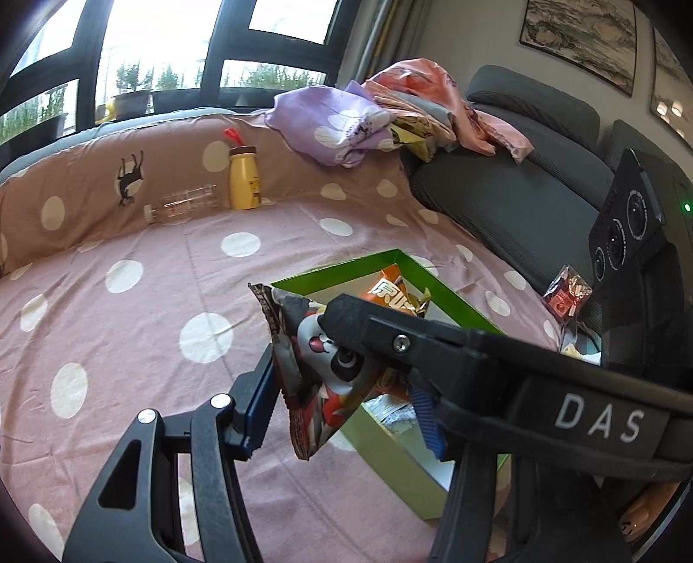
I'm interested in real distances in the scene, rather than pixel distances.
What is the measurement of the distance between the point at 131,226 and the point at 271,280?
1.131ft

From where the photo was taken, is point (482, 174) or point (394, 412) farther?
point (482, 174)

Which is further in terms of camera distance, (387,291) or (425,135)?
(425,135)

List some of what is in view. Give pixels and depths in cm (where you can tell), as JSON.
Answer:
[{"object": "panda-print snack packet", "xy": [325, 372], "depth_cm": 9.4}, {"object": "clear plastic bottle", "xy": [182, 205]}, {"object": "grey sofa", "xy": [519, 195], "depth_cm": 62.4}, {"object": "box", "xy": [455, 303], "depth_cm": 32.0}, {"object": "yellow bottle", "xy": [244, 177], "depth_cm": 49.4}, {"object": "pink dotted bedspread", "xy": [151, 325], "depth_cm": 25.6}]

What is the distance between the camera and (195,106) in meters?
0.836

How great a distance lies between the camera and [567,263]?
1.746 ft

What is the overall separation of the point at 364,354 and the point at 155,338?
0.282 metres

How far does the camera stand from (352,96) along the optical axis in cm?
62.2

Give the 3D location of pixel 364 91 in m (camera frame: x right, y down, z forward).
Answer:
(0.052, -0.551, 0.620)

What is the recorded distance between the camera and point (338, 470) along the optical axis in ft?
0.631

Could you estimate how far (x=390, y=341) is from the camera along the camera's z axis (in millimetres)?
75

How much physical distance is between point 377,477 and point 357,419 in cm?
7.2

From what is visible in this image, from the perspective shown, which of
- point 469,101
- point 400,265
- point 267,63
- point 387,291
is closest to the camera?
point 387,291

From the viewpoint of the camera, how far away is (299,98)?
1.789 feet

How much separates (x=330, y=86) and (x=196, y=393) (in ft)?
5.018

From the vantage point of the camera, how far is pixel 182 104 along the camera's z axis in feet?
2.629

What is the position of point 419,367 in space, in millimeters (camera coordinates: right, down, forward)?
(19, 22, 65)

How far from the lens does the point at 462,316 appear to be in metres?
0.316
